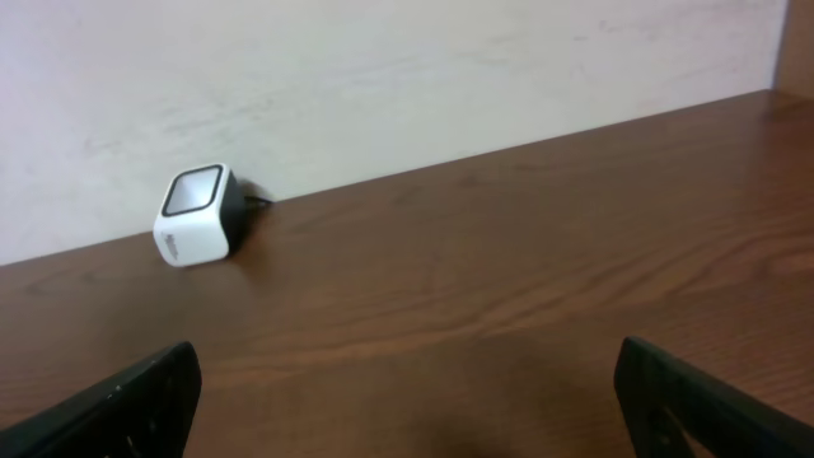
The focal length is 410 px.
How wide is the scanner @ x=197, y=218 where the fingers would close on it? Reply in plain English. The span of the scanner @ x=197, y=218 from edge to edge is 115 mm.
